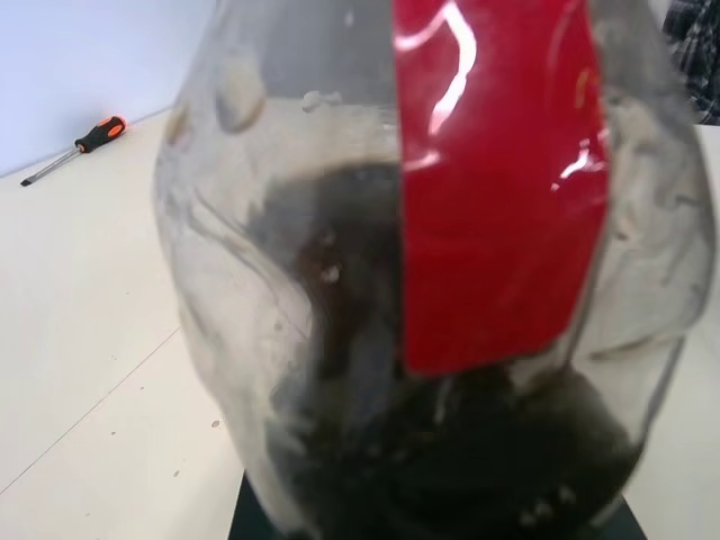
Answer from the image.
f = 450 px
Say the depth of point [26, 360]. It's roughly 28.7 cm from the lens.
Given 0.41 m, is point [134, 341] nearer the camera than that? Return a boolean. True
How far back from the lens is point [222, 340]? Estimated at 21.5 cm.
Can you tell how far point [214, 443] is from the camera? Roughly 23.8 cm.
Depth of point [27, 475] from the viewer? Depth: 22.6 cm.
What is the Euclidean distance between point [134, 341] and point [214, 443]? Straight line: 10.7 cm.
